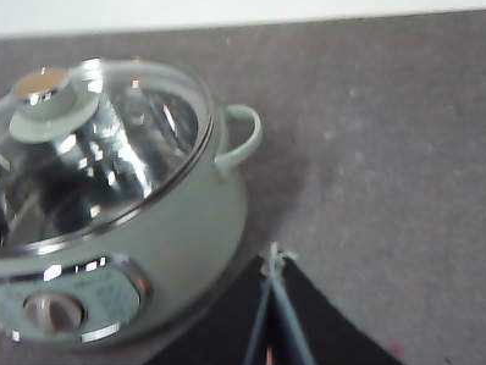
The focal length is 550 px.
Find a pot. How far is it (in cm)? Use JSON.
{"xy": [84, 204], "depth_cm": 54.4}
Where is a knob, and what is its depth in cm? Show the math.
Location: (51, 311)
Edges: (25, 313), (83, 313)
Apparent size = 83 - 25 = 58 px
True size ≈ 3.9 cm
Distance from the camera = focal length * true size / apparent size = 550 * 3.9 / 58 = 37.0 cm
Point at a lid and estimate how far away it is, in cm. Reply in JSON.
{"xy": [25, 155], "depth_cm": 50.0}
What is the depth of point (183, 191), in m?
0.395
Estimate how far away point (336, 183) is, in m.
0.545
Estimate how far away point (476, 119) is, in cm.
57.8
